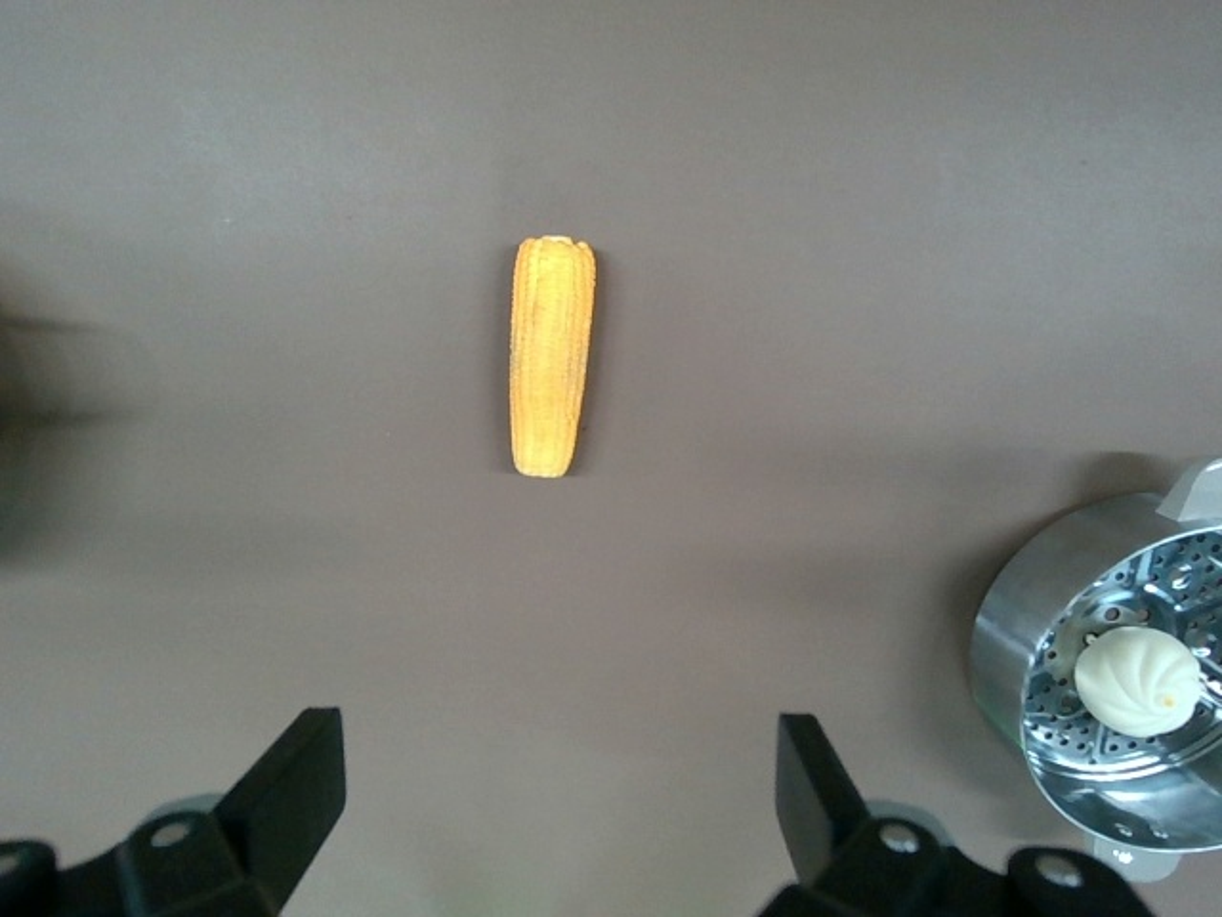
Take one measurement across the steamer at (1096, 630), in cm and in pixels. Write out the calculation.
Actual size: about 24.0 cm
Edges: (1096, 505), (1096, 833)
Size in the image = 833 - 505 = 328 px
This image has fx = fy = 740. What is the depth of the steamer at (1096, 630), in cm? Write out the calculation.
Depth = focal length * actual size / size in the image = 740 * 24.0 / 328 = 54.1 cm
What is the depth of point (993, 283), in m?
0.492
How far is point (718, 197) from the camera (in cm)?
48.0
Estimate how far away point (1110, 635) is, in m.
0.539
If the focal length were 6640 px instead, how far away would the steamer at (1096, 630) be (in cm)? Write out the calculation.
Depth = focal length * actual size / size in the image = 6640 * 24.0 / 328 = 485.9 cm
